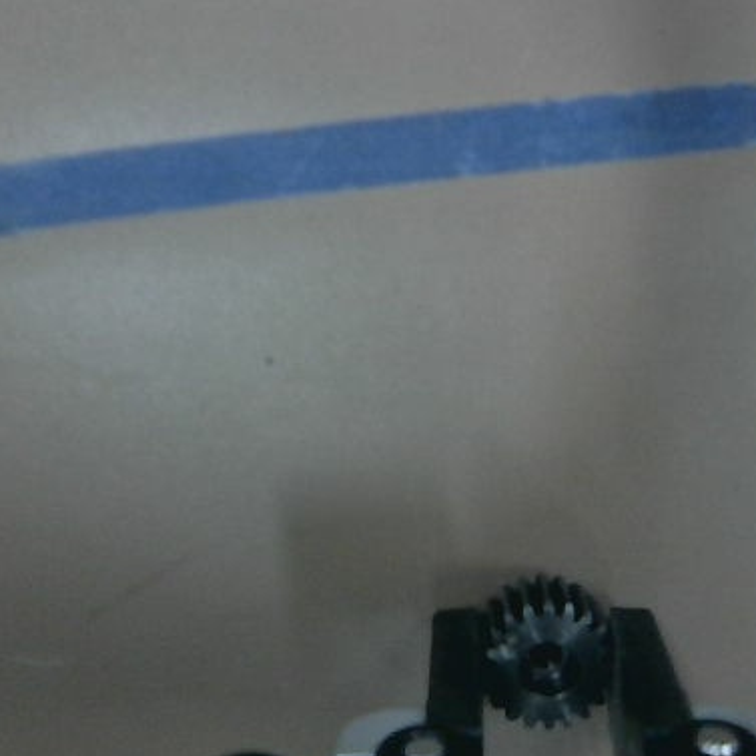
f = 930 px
teleop here, will the small dark toothed bearing gear at (548, 652) fit between the pads at 0.008 metres open? Yes or no?
no
I want to know how far the small dark toothed bearing gear at (548, 652) is from the camera.
0.149 metres
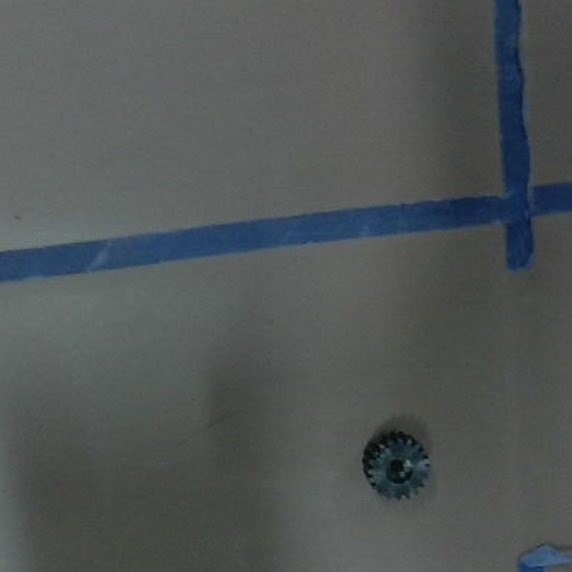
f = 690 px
I want to know how far the small dark toothed bearing gear at (396, 457) is from the camera.
0.233 metres
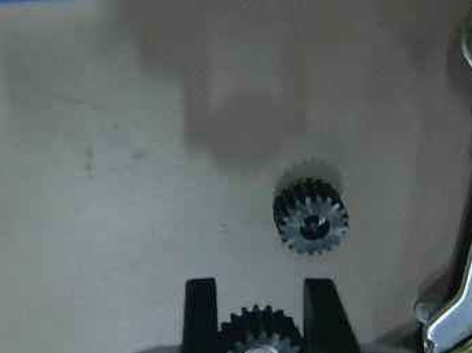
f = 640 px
I want to know how far the small dark toothed bearing gear at (311, 219) is from the camera.
0.191 metres
